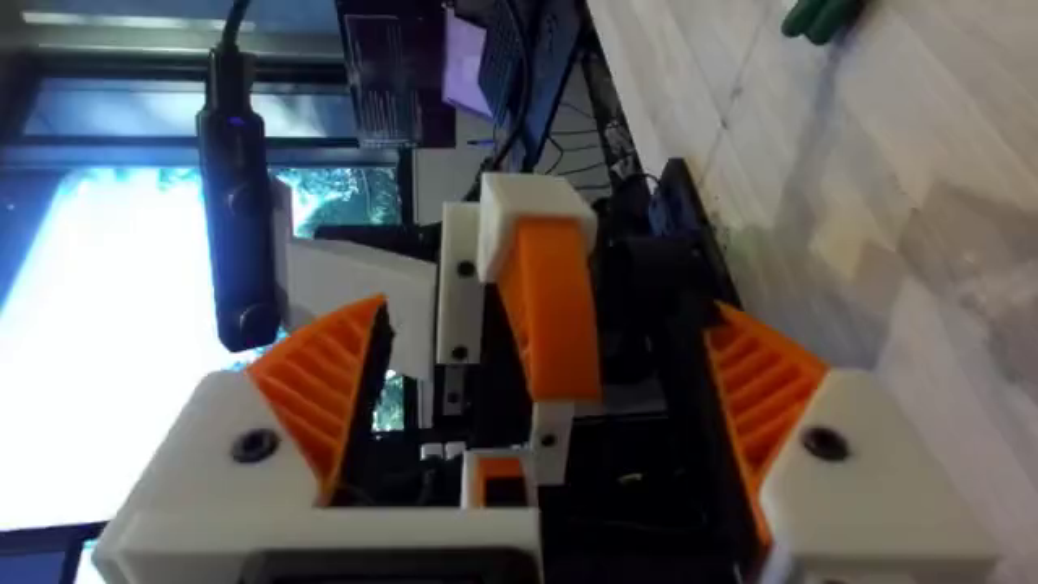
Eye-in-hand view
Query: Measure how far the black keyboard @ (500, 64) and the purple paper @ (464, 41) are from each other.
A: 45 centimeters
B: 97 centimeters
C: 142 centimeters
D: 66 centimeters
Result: D
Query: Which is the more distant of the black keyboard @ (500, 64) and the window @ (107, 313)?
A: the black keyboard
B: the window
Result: B
